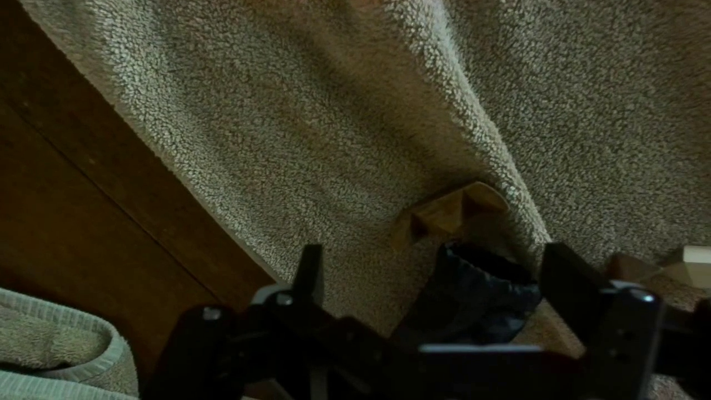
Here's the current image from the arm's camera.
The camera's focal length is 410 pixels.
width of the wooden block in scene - 28 millimetres
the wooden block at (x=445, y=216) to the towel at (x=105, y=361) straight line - 276 millimetres
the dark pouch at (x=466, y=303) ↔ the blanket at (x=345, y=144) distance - 122 millimetres
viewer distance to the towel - 310 millimetres
